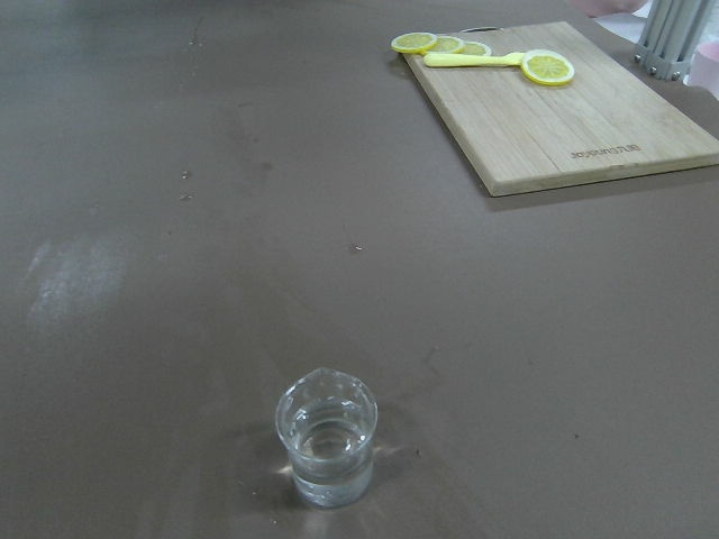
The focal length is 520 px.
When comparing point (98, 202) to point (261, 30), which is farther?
point (261, 30)

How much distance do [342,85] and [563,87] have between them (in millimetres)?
268

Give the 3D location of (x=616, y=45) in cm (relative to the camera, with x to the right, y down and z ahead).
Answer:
(36.5, -31.9, 74.2)

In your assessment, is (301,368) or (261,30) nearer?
(301,368)

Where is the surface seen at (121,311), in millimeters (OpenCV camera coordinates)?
(-181, 33, 394)

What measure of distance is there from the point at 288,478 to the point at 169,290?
0.608ft

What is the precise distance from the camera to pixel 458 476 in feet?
0.993

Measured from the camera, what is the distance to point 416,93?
64.5cm

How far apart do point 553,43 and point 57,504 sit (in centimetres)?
75.1

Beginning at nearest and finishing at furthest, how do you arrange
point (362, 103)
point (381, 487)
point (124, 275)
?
1. point (381, 487)
2. point (124, 275)
3. point (362, 103)

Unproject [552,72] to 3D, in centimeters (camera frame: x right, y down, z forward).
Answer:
(22.7, -23.2, 61.5)

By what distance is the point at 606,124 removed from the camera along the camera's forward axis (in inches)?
21.75

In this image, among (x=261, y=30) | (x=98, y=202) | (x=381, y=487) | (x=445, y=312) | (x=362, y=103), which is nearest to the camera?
(x=381, y=487)

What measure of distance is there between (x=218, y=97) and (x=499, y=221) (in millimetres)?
387

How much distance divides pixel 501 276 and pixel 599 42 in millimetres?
530

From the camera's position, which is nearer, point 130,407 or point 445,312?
point 130,407

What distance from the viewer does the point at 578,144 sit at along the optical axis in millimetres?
524

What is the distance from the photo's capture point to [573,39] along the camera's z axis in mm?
719

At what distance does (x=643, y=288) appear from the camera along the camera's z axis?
1.339ft

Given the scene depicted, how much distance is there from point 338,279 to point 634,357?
0.222 m

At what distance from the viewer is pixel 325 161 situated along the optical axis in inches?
21.23

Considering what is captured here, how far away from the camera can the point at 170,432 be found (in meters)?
0.323

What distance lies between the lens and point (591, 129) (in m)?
0.545
